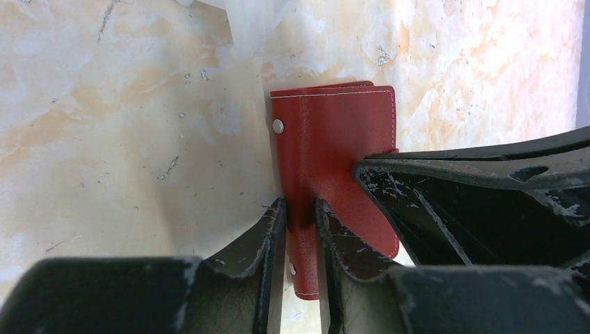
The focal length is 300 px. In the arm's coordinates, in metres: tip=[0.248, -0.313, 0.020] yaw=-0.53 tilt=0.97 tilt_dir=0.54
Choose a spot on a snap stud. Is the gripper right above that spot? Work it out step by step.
Snap stud: at (278, 126)
Spot straight below the gripper: (299, 206)
Error right in the picture ≈ -0.012 m
Error up in the picture ≈ 0.038 m
Picture right, in the arm's axes = (cos(yaw), sin(yaw)) = (cos(-0.53), sin(-0.53)) = (0.863, -0.506)
Picture up, in the arm's axes = (-sin(yaw), cos(yaw)) = (0.506, 0.863)
Move = error right × picture right + error up × picture up = -0.012 × (0.863, -0.506) + 0.038 × (0.506, 0.863) = (0.009, 0.039) m
Target = tip + move = (0.248, -0.313) + (0.009, 0.039) = (0.257, -0.274) m
Length of the move = √(0.009² + 0.039²) = 0.040 m
Lined up (within 0.02 m)? 0.040 ≥ 0.02, so no
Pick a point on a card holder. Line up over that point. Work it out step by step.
Card holder: at (338, 132)
Spot straight below the gripper: (299, 206)
Error right in the picture ≈ 0.016 m
Error up in the picture ≈ 0.036 m
Picture right, in the arm's axes = (cos(yaw), sin(yaw)) = (cos(-0.53), sin(-0.53)) = (0.863, -0.506)
Picture up, in the arm's axes = (-sin(yaw), cos(yaw)) = (0.506, 0.863)
Move = error right × picture right + error up × picture up = 0.016 × (0.863, -0.506) + 0.036 × (0.506, 0.863) = (0.032, 0.023) m
Target = tip + move = (0.248, -0.313) + (0.032, 0.023) = (0.280, -0.290) m
Length of the move = √(0.032² + 0.023²) = 0.039 m
Lined up before moving (within 0.02 m)? 0.039 ≥ 0.02, so no
